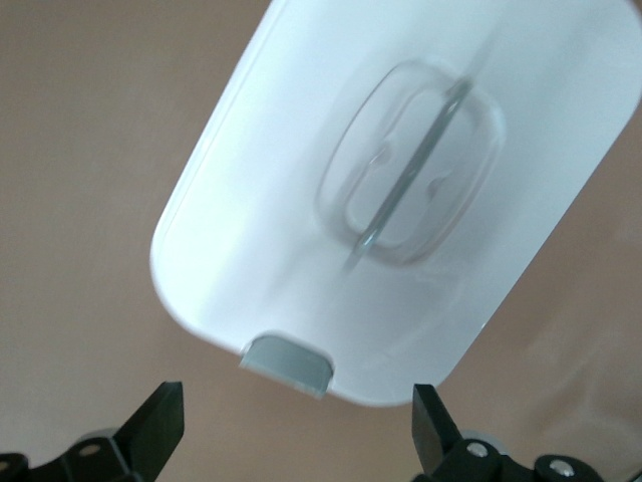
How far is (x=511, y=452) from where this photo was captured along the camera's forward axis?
1.481ft

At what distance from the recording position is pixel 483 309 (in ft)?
1.00

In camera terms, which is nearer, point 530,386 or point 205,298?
point 205,298

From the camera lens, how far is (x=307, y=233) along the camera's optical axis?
0.26 meters

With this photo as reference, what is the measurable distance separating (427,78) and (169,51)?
207mm

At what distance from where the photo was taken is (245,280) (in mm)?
266

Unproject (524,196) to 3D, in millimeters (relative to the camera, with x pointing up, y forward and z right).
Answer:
(36, 282, 146)

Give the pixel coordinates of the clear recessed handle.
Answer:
(411, 166)

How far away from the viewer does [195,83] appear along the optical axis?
32.0cm

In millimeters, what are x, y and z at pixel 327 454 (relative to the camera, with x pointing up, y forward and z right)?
(-247, 457, 4)

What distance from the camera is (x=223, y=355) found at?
0.40 m

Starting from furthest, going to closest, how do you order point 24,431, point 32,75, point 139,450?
1. point 24,431
2. point 32,75
3. point 139,450

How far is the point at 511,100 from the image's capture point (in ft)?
0.85

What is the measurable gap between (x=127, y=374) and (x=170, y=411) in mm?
298

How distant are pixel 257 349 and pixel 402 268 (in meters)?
0.12

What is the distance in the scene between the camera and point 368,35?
23.4 centimetres

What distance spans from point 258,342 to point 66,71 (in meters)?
0.26

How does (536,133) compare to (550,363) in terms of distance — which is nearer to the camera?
(536,133)
